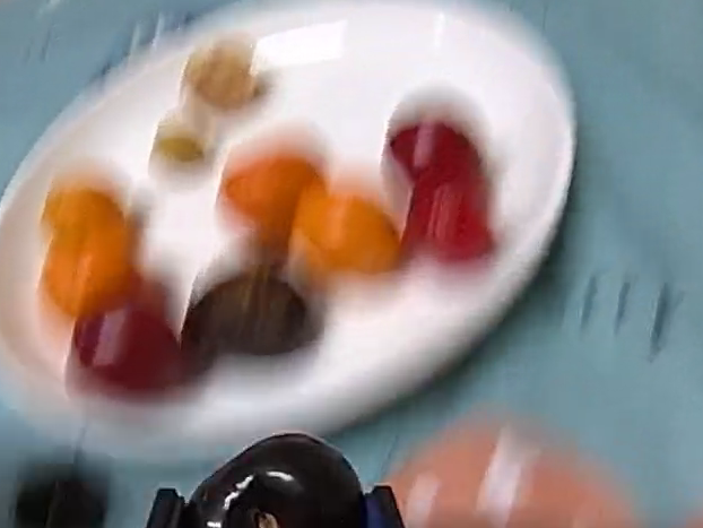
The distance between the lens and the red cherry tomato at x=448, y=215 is 21.5 cm.
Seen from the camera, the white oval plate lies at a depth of 32.5 cm.
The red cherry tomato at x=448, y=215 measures 2.7 cm across.
